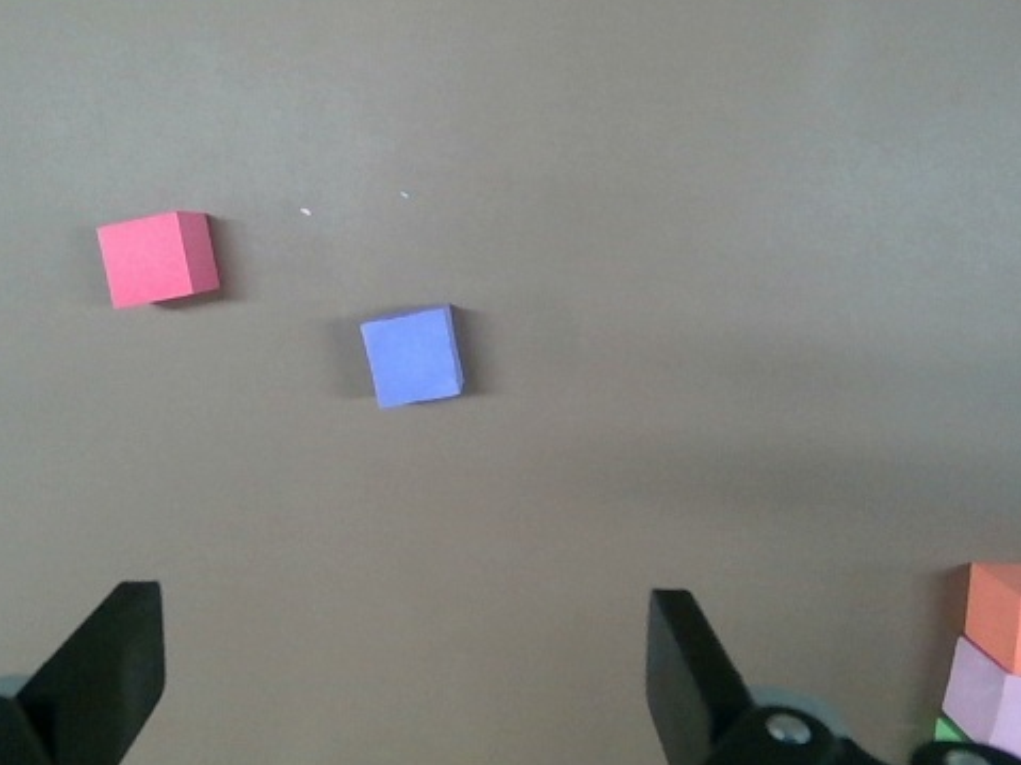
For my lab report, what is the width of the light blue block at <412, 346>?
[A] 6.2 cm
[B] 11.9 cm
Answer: [A] 6.2 cm
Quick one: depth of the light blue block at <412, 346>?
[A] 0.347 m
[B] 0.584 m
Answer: [B] 0.584 m
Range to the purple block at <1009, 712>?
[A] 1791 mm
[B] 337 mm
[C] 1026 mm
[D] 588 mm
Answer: [D] 588 mm
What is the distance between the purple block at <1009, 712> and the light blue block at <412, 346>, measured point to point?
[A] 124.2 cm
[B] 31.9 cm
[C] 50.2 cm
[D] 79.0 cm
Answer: [C] 50.2 cm
